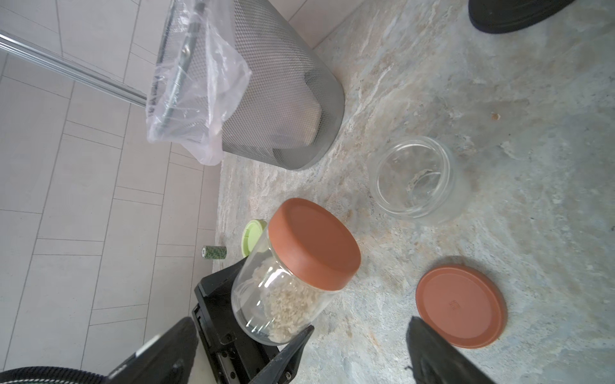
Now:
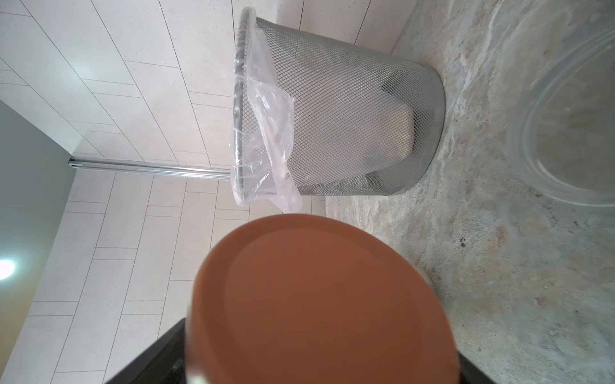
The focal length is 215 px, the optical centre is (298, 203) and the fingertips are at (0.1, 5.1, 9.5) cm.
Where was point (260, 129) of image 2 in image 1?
[208, 81]
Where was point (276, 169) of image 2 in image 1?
[213, 124]
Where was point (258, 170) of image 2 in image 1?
[191, 117]
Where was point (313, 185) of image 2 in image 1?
[230, 143]
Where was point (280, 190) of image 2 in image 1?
[209, 143]
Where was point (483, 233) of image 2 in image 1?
[341, 211]
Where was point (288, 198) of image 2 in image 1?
[214, 152]
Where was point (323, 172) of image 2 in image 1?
[241, 134]
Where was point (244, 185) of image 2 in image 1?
[168, 125]
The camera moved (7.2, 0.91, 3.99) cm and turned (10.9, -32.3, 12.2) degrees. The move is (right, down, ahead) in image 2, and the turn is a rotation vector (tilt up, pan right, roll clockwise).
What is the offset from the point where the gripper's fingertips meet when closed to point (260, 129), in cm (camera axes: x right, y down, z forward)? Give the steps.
Same point in image 1: (208, 81)
Lens distortion: small
Without the rotation = (208, 81) rotated by (-10.9, 32.3, -12.2) degrees = (320, 144)
Parallax in x = 320 − 260 = 60 px
Pixels from centre = 320 − 298 = 22 px
Depth = (focal length × move right − pixels from centre × move ahead) / parallax = (215 × 7.2 − 22 × 3.99) / 60 = (1548 − 87.78) / 60 = 1460.22 / 60 = 24.3 cm
Right of the camera ≈ -4.2 cm
Down from the camera ≈ -7.8 cm
From the fingertips = (right, down, depth) − fingertips = (-4.2, -7.8, 24.3) − (0.1, 5.1, 9.5) = (-4.3, -12.9, 14.8) cm
Would the fingertips close on that exact spot? no
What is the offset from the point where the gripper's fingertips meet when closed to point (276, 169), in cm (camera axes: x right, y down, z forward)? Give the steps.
Same point in image 1: (213, 124)
Lens distortion: small
Without the rotation = (213, 124) rotated by (-10.9, 32.3, -12.2) degrees = (330, 177)
Parallax in x = 330 − 276 = 54 px
Pixels from centre = 330 − 298 = 32 px
Depth = (focal length × move right − pixels from centre × move ahead) / parallax = (215 × 7.2 − 32 × 3.99) / 54 = (1548 − 127.68) / 54 = 1420.32 / 54 = 26.3 cm
Right of the camera ≈ -2.6 cm
Down from the camera ≈ -3.9 cm
From the fingertips = (right, down, depth) − fingertips = (-2.6, -3.9, 26.3) − (0.1, 5.1, 9.5) = (-2.7, -9.0, 16.8) cm
Would the fingertips close on that exact spot? no
